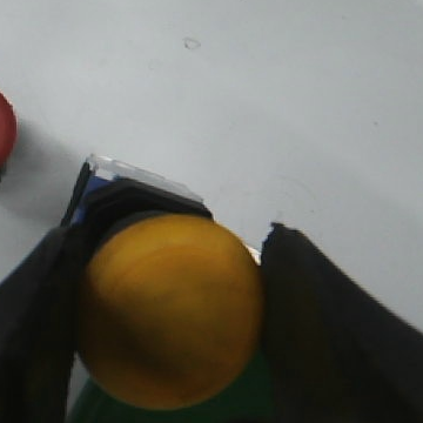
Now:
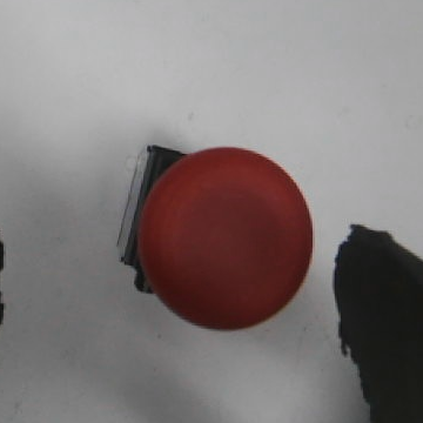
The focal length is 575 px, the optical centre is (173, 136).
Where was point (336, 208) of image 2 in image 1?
[103, 131]
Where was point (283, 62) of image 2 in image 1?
[53, 33]
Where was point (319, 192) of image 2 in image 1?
[89, 121]
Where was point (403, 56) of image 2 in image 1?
[143, 21]
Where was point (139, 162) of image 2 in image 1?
out of view
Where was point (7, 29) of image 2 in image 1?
out of view
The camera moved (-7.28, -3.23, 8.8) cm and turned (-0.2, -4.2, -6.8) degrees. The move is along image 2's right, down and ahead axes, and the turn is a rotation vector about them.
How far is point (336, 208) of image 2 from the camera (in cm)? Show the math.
Match in image 1: (103, 131)
Lens distortion: small
Without the rotation = (103, 131) rotated by (0.2, 4.2, 6.8) degrees = (147, 123)
Disparity in x = 147 - 336 = -189 px
Pixels from centre = 147 - 173 = -26 px
Depth = (focal length · move right - pixels from centre · move ahead) / disparity = (575 · (-7.28) - (-26) · 8.8) / (-189) = (-4186 - (-228.8)) / (-189) = -3957.2 / (-189) = 20.9 cm
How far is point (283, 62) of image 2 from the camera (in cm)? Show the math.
Match in image 1: (53, 33)
Lens distortion: small
Without the rotation = (53, 33) rotated by (0.2, 4.2, 6.8) degrees = (109, 21)
Disparity in x = 109 - 283 = -174 px
Pixels from centre = 109 - 173 = -64 px
Depth = (focal length · move right - pixels from centre · move ahead) / disparity = (575 · (-7.28) - (-64) · 8.8) / (-174) = (-4186 - (-563.2)) / (-174) = -3622.8 / (-174) = 20.8 cm
